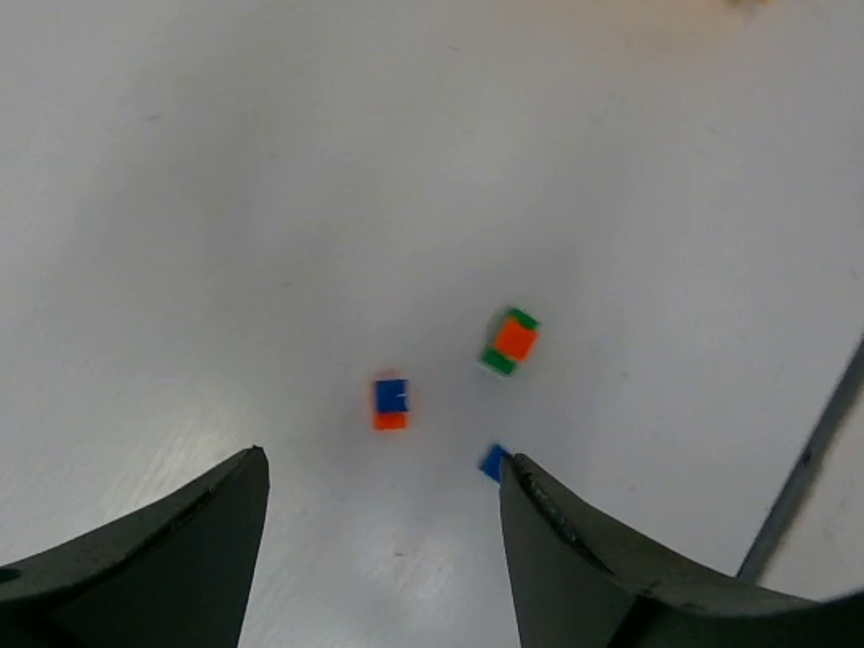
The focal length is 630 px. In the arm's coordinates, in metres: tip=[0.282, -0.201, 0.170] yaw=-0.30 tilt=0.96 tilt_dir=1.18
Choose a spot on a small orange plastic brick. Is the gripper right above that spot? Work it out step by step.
Small orange plastic brick: pixel (514, 341)
Where the gripper would land: (353, 448)
Gap right in the picture ~ 0.077 m
Gap up in the picture ~ 0.053 m
Picture right, in the arm's axes = (cos(yaw), sin(yaw)) = (cos(-0.30), sin(-0.30)) = (0.955, -0.296)
Picture up, in the arm's axes = (-sin(yaw), cos(yaw)) = (0.296, 0.955)
Move = gap right * picture right + gap up * picture up = 0.077 * (0.955, -0.296) + 0.053 * (0.296, 0.955) = (0.089, 0.028) m
Goal = tip + move = (0.282, -0.201) + (0.089, 0.028) = (0.371, -0.173) m
Distance to move = sqrt(0.089**2 + 0.028**2) = 0.093 m
Lined up (within 0.02 m)? 0.093 >= 0.02, so no
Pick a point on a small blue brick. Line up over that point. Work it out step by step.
Small blue brick: pixel (393, 401)
Where the gripper would land: (353, 448)
Gap right in the picture ~ 0.018 m
Gap up in the picture ~ 0.022 m
Picture right, in the arm's axes = (cos(yaw), sin(yaw)) = (cos(-0.30), sin(-0.30)) = (0.955, -0.296)
Picture up, in the arm's axes = (-sin(yaw), cos(yaw)) = (0.296, 0.955)
Move = gap right * picture right + gap up * picture up = 0.018 * (0.955, -0.296) + 0.022 * (0.296, 0.955) = (0.024, 0.016) m
Goal = tip + move = (0.282, -0.201) + (0.024, 0.016) = (0.306, -0.185) m
Distance to move = sqrt(0.024**2 + 0.016**2) = 0.029 m
Lined up before the move (within 0.02 m)? 0.029 >= 0.02, so no
